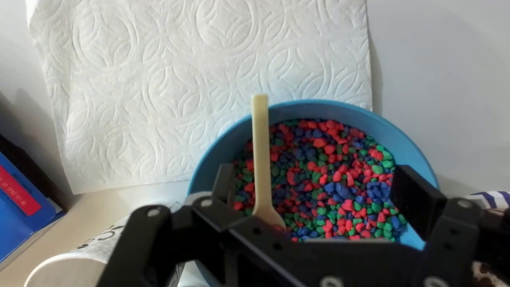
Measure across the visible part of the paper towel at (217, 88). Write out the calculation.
Real span ≈ 28.2 cm
Edges: (49, 95), (371, 83)
Span in pixels = √((371 − 49)² + (95 − 83)²) = 322 px
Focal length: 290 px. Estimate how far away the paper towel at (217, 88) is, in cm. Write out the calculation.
Depth = focal length × real span ÷ span in pixels = 290 × 28.2 ÷ 322 = 25.4 cm
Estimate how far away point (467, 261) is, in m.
0.08
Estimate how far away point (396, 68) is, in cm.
23.7
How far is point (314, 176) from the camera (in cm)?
21.9
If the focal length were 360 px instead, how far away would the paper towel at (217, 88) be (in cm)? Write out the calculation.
Depth = focal length × real span ÷ span in pixels = 360 × 28.2 ÷ 322 = 31.5 cm
